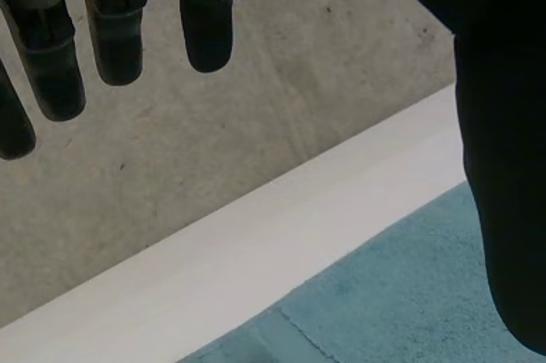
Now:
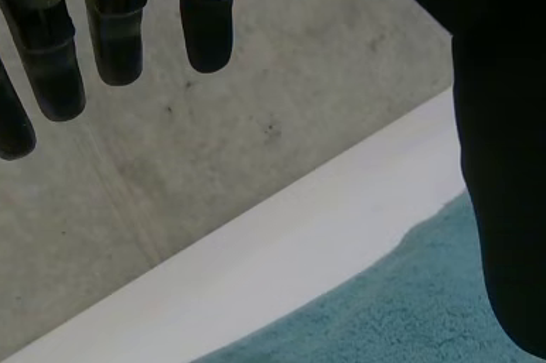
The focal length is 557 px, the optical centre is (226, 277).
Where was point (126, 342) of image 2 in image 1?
[284, 223]
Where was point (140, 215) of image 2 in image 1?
[293, 113]
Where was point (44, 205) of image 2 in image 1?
[208, 99]
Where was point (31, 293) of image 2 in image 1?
[192, 179]
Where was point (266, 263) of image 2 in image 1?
[421, 158]
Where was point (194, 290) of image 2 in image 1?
[347, 182]
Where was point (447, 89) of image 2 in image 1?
out of view
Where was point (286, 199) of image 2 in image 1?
[435, 104]
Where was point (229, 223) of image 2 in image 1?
[376, 126]
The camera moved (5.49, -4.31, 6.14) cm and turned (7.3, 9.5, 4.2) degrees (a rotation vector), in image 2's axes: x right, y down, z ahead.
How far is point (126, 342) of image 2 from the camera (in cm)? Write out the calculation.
In image 1: (284, 223)
Lens distortion: small
With the camera's turn undone = (284, 223) rotated by (-7.3, -9.5, -4.2) degrees = (190, 294)
Parallax in x = 190 - 126 = 64 px
Pixels from centre = 190 - 226 = -36 px
Depth = (focal length × move right - pixels from centre × move ahead) / parallax = (557 × 5.49 - (-36) × 6.14) / 64 = (3057.93 - (-221.04)) / 64 = 3278.97 / 64 = 51.2 cm
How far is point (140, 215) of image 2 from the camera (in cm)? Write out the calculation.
In image 1: (293, 113)
Lens distortion: small
With the camera's turn undone = (293, 113) rotated by (-7.3, -9.5, -4.2) degrees = (190, 187)
Parallax in x = 190 - 140 = 50 px
Pixels from centre = 190 - 226 = -36 px
Depth = (focal length × move right - pixels from centre × move ahead) / parallax = (557 × 5.49 - (-36) × 6.14) / 50 = (3057.93 - (-221.04)) / 50 = 3278.97 / 50 = 65.6 cm
